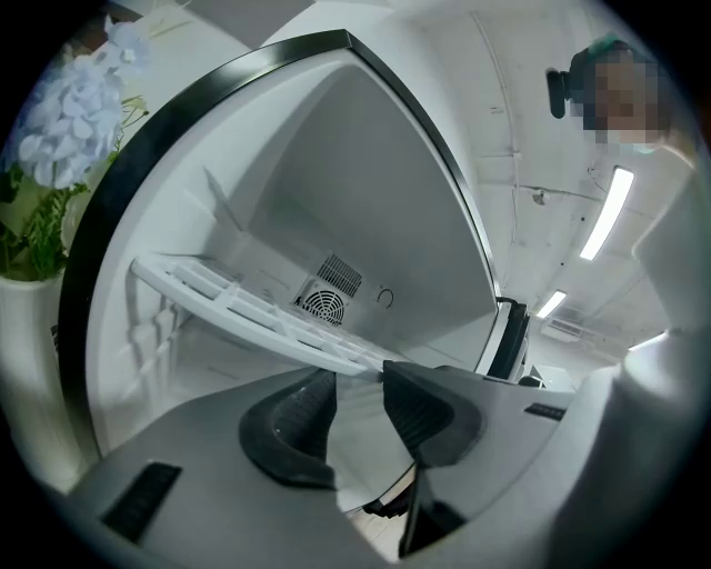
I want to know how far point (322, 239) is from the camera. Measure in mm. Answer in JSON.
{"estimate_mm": 266}
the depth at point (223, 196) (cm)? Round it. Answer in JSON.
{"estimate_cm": 8}
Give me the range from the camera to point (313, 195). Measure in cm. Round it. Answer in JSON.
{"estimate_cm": 20}
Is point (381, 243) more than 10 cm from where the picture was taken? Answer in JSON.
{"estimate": true}
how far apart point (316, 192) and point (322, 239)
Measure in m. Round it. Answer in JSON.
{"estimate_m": 0.09}
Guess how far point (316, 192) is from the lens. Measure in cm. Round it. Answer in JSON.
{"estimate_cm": 19}
